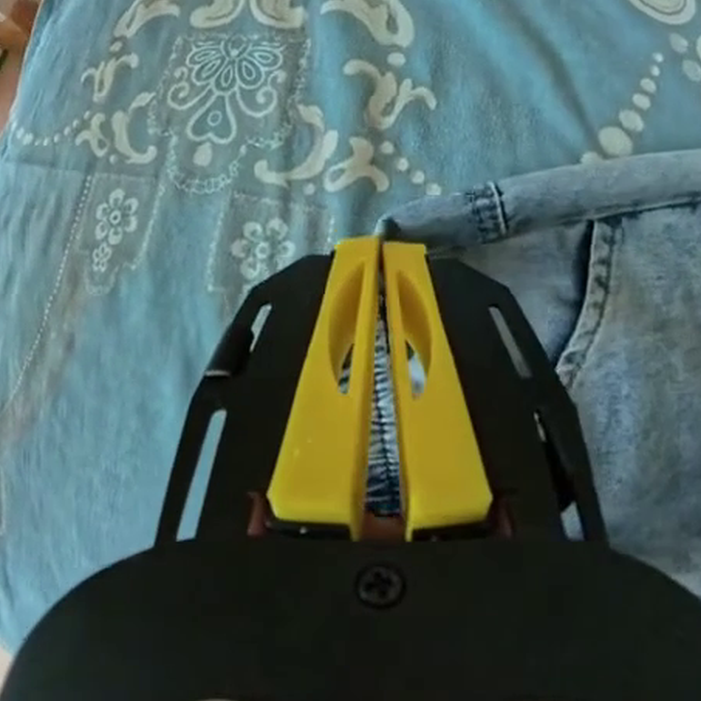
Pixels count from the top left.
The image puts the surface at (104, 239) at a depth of twenty-six centimetres.
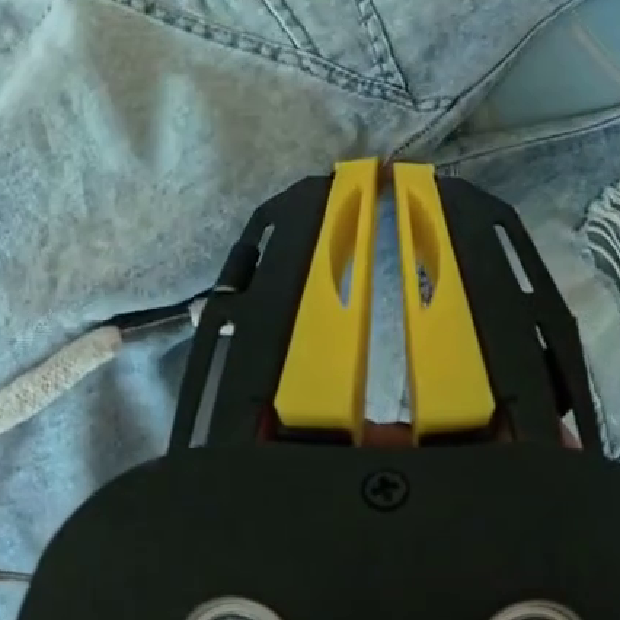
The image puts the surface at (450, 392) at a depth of seven centimetres.
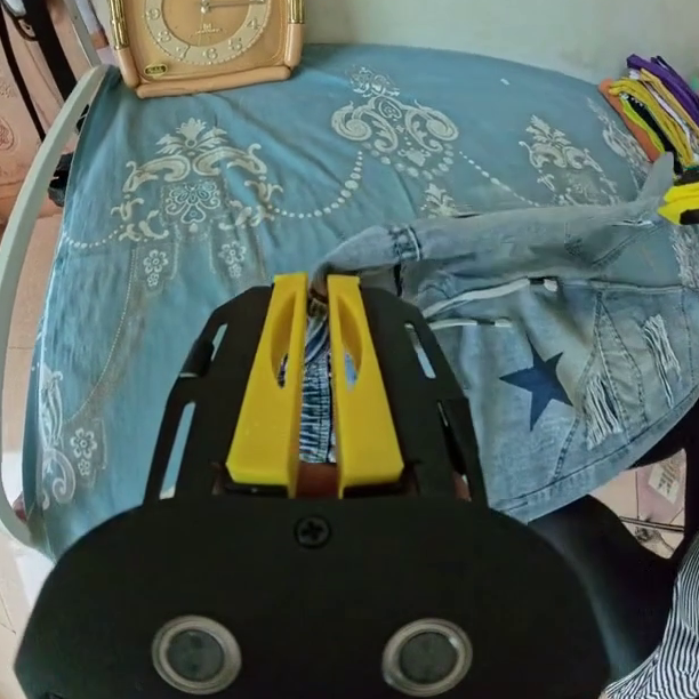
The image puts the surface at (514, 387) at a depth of thirty-eight centimetres.
